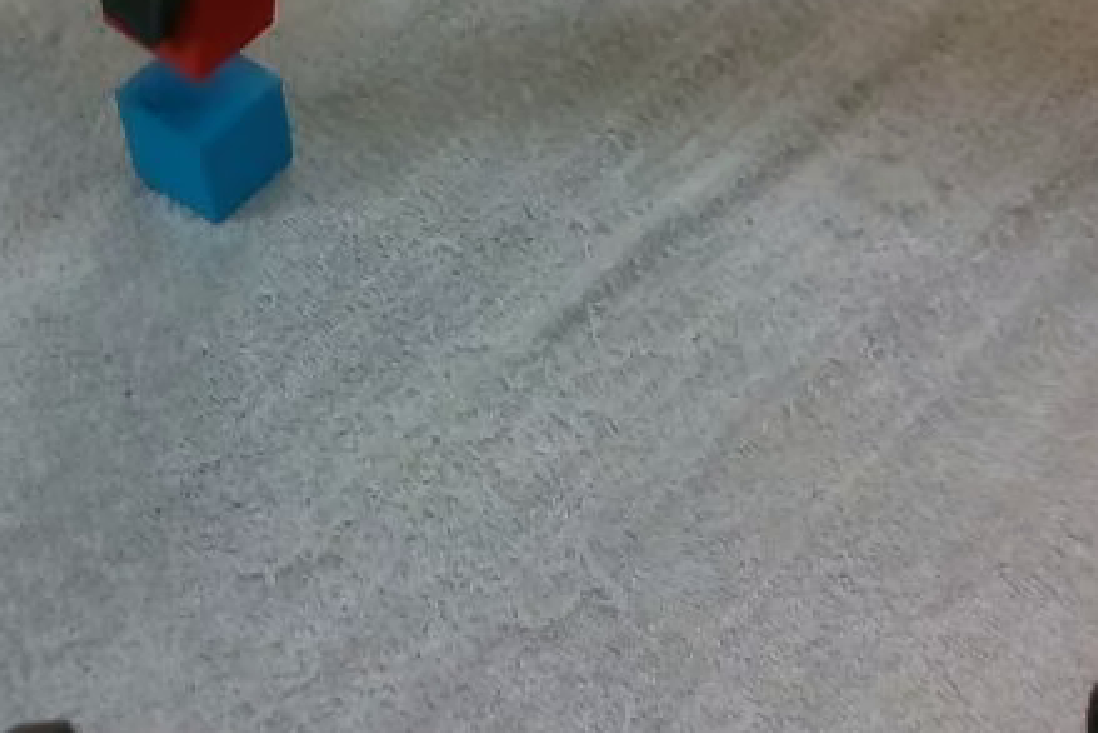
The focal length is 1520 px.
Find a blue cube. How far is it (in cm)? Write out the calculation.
Position in the image: (211, 141)
Endpoints: (129, 149), (288, 129)
Size in pixels = sqrt((288 - 129)^2 + (149 - 129)^2) = 160 px
Real size: about 5.4 cm
Distance = focal length * real size / size in pixels = 1520 * 5.4 / 160 = 51.3 cm
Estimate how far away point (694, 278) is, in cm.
50.7
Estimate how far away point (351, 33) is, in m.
0.581
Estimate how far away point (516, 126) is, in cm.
55.1
